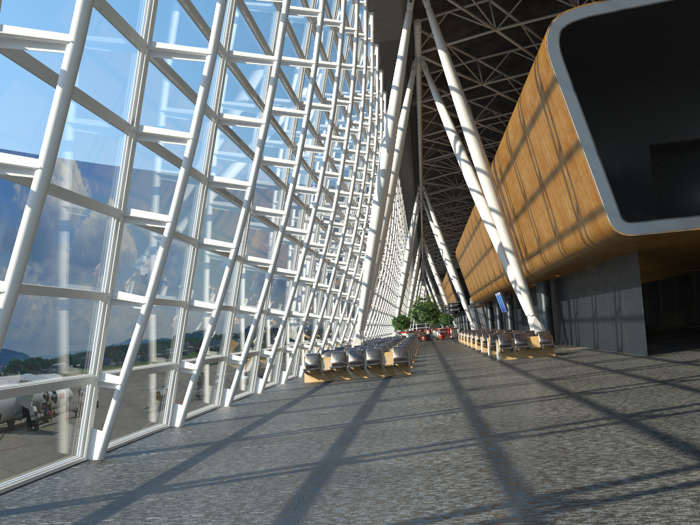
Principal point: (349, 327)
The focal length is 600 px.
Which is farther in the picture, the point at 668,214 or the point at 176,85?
the point at 668,214

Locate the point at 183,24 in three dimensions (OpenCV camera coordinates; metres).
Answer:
(-2.50, -4.54, 9.04)

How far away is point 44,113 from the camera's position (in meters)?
6.33

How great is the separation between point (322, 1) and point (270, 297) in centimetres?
731

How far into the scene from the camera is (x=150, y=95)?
8404mm

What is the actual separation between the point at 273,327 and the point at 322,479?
11.8 metres

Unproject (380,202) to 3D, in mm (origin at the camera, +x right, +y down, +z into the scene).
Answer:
(1248, -5138, 24722)

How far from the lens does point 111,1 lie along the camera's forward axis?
7.17 meters

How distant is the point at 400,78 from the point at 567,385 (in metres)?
16.4

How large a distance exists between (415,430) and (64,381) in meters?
4.52

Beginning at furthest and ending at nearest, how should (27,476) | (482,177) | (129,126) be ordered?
1. (482,177)
2. (129,126)
3. (27,476)

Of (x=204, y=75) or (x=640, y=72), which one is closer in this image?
(x=204, y=75)

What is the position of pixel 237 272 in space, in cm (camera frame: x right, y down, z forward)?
(-250, -123, 1339)

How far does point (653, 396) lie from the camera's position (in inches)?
367

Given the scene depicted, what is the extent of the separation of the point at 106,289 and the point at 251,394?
323 inches

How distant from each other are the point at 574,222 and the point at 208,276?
10.2 m

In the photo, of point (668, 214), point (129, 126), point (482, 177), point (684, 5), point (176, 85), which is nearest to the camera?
point (129, 126)

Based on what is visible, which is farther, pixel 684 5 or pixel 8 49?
pixel 684 5

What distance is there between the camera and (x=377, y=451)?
698cm

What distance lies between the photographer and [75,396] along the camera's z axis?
779 centimetres

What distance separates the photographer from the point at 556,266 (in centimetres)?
2114

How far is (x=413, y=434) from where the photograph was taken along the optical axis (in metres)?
7.89

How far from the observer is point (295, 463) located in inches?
265
